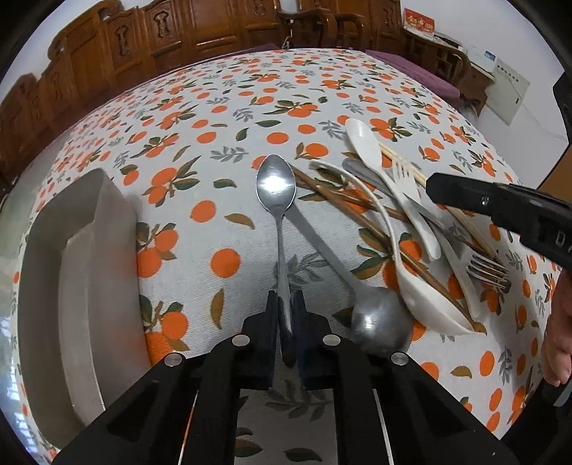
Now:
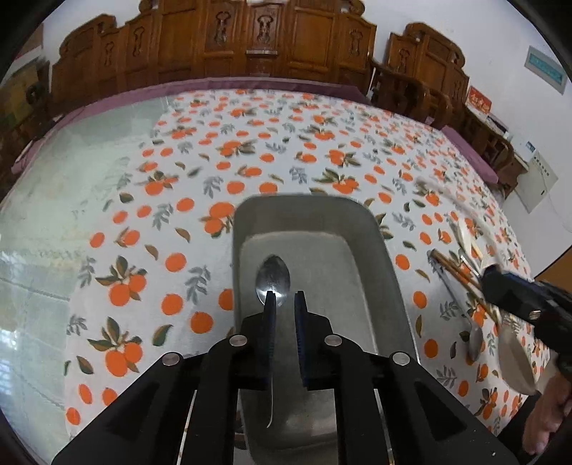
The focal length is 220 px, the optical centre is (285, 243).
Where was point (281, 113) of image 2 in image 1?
[141, 102]
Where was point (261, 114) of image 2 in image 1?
[122, 114]
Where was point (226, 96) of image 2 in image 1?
[107, 108]
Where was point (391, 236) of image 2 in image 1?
[196, 181]
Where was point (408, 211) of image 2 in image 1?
[241, 139]
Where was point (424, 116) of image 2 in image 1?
[335, 42]
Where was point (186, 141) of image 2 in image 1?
[63, 170]
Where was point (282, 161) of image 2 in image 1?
[114, 152]
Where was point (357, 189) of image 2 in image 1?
[174, 143]
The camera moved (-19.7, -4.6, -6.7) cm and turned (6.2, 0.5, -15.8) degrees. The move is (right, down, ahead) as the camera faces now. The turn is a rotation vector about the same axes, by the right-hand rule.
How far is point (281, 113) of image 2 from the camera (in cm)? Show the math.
Same point in image 1: (141, 102)
Lens distortion: too large to triangulate
Estimated depth ≈ 39.5 cm
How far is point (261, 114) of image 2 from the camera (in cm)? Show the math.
Same point in image 1: (122, 114)
Lens distortion: too large to triangulate
Estimated depth ≈ 38.0 cm
